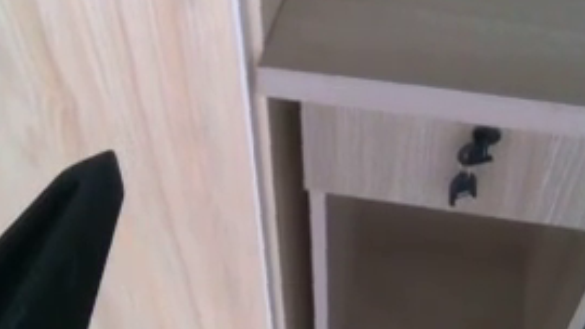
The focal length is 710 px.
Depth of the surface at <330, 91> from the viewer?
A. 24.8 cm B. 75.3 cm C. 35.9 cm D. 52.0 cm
D
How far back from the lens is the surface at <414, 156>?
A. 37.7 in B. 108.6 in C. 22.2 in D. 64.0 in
C
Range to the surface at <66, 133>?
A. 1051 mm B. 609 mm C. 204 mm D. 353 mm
B
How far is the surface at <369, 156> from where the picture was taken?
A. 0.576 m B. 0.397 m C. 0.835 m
A
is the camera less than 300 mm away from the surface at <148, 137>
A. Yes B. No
B
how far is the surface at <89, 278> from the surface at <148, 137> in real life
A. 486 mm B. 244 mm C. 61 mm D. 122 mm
A
